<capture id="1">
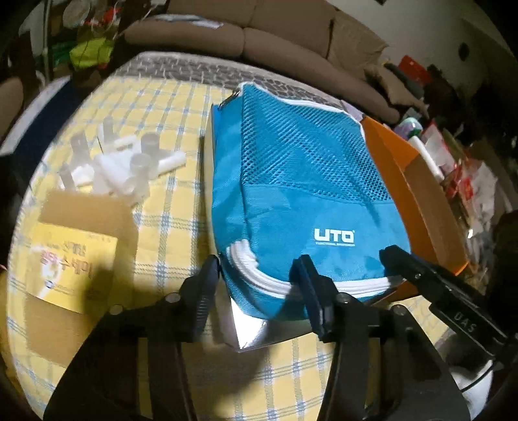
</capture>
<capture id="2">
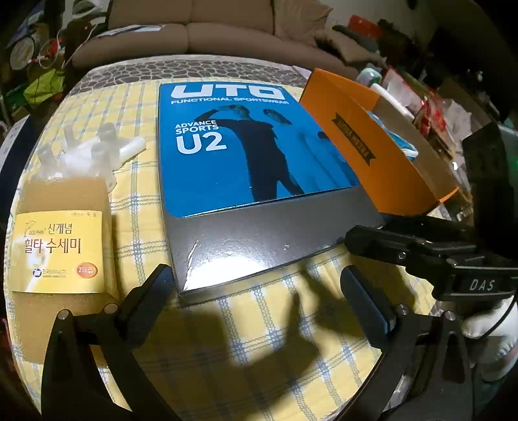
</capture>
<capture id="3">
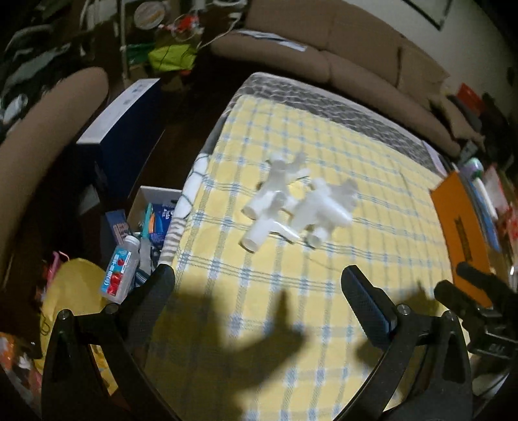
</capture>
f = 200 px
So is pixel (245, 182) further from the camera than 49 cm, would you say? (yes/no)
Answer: no
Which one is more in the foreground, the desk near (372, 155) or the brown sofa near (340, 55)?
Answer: the desk
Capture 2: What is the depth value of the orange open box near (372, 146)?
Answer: 22.4 cm
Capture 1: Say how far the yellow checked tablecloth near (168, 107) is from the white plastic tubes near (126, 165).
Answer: 16.6 cm
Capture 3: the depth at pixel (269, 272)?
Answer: 18.2 cm
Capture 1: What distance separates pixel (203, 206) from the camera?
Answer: 19.3 cm
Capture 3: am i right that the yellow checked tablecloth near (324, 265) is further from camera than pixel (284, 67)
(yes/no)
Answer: no
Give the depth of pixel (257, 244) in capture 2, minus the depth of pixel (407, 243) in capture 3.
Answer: -12.1 cm
